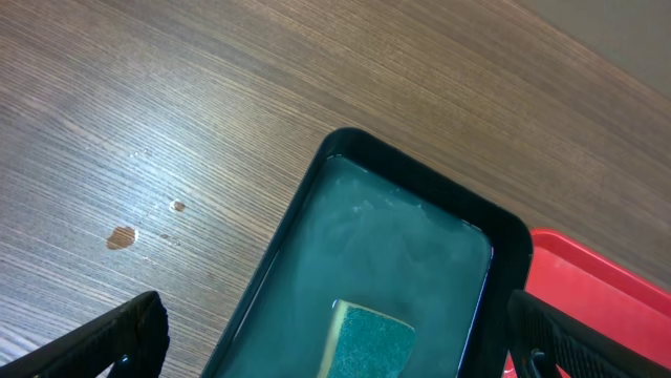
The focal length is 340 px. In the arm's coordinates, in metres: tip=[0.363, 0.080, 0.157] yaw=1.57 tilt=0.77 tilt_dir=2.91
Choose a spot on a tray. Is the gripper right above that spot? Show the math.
Tray: at (350, 145)
Spot straight below the gripper: (284, 296)
Error right in the picture ≈ 0.044 m
Error up in the picture ≈ 0.115 m
Picture right, in the arm's axes = (cos(yaw), sin(yaw)) = (cos(1.57), sin(1.57)) = (0.001, 1.000)
Picture up, in the arm's axes = (-sin(yaw), cos(yaw)) = (-1.000, 0.001)
Move = error right * picture right + error up * picture up = 0.044 * (0.001, 1.000) + 0.115 * (-1.000, 0.001) = (-0.115, 0.044) m
Target = tip + move = (0.363, 0.080) + (-0.115, 0.044) = (0.248, 0.124) m
Length of the move = sqrt((-0.115)^2 + 0.044^2) = 0.123 m
Lined up (within 0.02 m)? 0.123 >= 0.02, so no
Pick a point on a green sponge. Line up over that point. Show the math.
Green sponge: at (371, 339)
Spot straight below the gripper: (284, 296)
Error right in the picture ≈ 0.058 m
Error up in the picture ≈ -0.027 m
Picture right, in the arm's axes = (cos(yaw), sin(yaw)) = (cos(1.57), sin(1.57)) = (0.001, 1.000)
Picture up, in the arm's axes = (-sin(yaw), cos(yaw)) = (-1.000, 0.001)
Move = error right * picture right + error up * picture up = 0.058 * (0.001, 1.000) + (-0.027) * (-1.000, 0.001) = (0.027, 0.058) m
Target = tip + move = (0.363, 0.080) + (0.027, 0.058) = (0.390, 0.138) m
Length of the move = sqrt(0.027^2 + 0.058^2) = 0.064 m
Lined up to begin with (within 0.02 m)? 0.064 >= 0.02, so no
